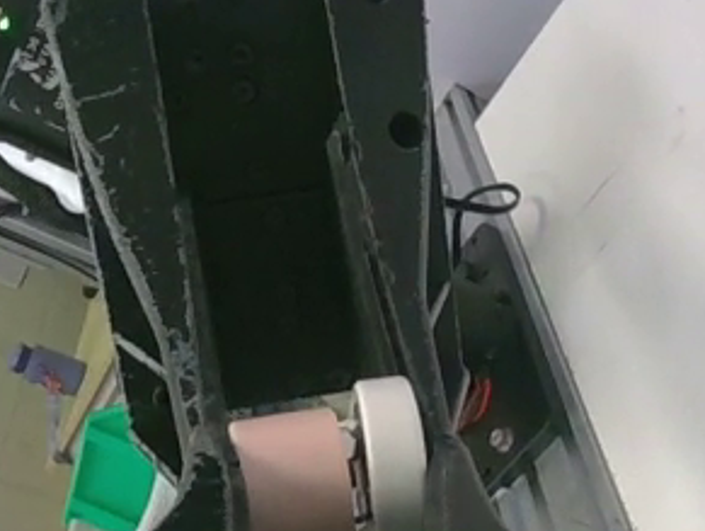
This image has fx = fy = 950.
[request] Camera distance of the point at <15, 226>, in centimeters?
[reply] Roughly 80.0 centimeters from the viewpoint.
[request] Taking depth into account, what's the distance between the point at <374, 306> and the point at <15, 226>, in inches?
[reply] The distance is about 27.2 inches.
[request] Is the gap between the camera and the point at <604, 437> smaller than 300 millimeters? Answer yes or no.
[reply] no
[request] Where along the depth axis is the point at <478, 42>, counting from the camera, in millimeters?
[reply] Approximately 788 millimeters.
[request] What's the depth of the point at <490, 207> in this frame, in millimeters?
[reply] The point at <490, 207> sits about 606 millimeters away.
